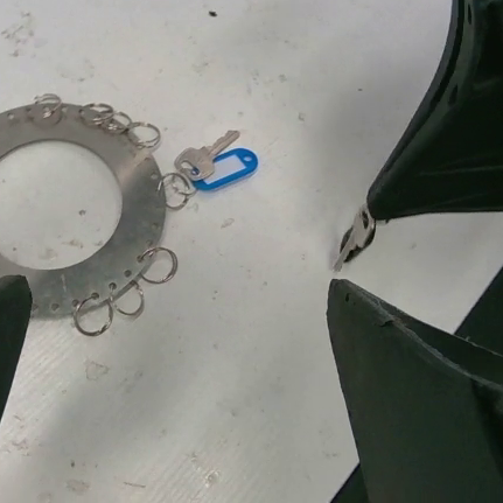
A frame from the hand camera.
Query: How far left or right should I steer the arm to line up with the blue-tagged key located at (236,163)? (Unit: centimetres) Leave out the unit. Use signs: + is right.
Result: 3.1
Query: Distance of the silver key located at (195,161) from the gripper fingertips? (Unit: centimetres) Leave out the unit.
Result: 19.7
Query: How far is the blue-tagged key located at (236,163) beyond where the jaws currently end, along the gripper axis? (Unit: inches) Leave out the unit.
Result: 6.7
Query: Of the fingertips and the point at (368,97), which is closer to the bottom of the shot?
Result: the fingertips
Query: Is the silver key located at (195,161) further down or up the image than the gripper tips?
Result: up
